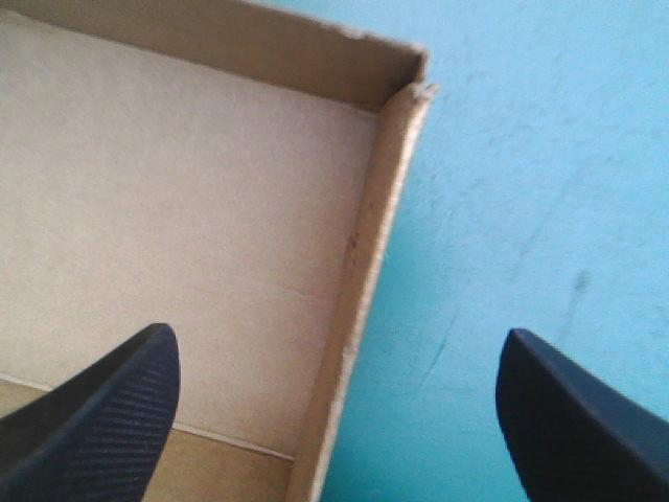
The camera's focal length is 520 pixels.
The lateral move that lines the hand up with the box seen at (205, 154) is 0.064 m left.
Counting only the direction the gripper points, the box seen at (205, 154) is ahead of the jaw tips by 0.145 m.
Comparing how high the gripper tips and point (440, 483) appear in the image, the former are higher.
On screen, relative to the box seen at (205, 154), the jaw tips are lower.
